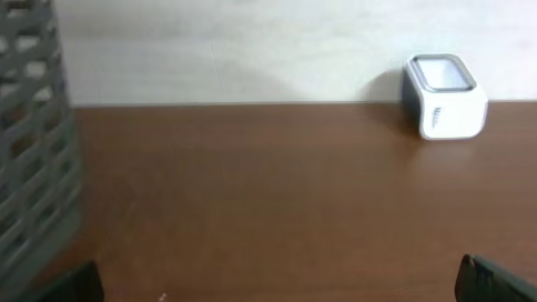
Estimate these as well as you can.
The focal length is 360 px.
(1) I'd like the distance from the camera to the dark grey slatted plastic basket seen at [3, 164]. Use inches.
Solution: I'd say 9.4 inches.
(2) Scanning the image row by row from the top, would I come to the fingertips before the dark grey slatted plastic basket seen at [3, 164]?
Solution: No.
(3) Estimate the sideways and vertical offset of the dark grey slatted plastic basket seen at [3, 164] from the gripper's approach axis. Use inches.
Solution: Go 7.3 inches to the left and 1.7 inches down.
